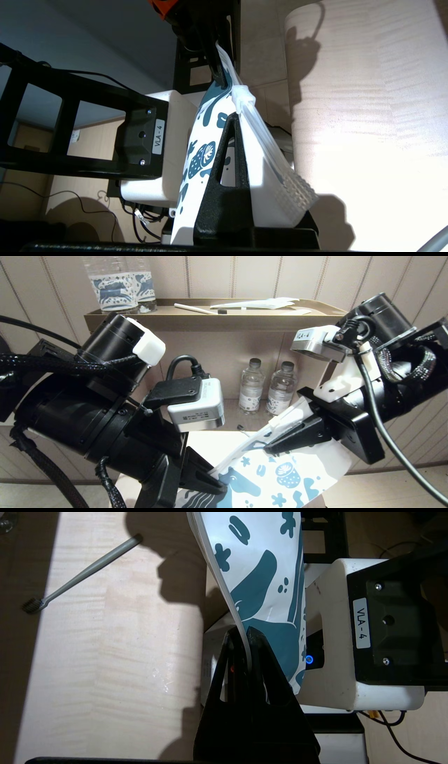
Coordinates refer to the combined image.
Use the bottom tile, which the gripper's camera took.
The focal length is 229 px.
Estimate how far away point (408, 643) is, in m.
0.17
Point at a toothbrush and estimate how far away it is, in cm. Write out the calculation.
Position in the image: (80, 575)
Endpoints: (24, 611), (142, 539)
Span in pixels = sqrt((142 - 24)^2 + (611 - 539)^2) = 138 px
Physical span: about 17.7 cm
Distance = focal length * physical span / span in pixels = 229 * 17.7 / 138 = 29.4 cm
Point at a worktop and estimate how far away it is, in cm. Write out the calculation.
Position in the image: (104, 652)
Endpoints: (37, 635), (201, 642)
Span in pixels = sqrt((201 - 37)^2 + (642 - 635)^2) = 164 px
Physical span: about 21.0 cm
Distance = focal length * physical span / span in pixels = 229 * 21.0 / 164 = 29.3 cm
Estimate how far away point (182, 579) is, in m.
0.32
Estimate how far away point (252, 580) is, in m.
0.11
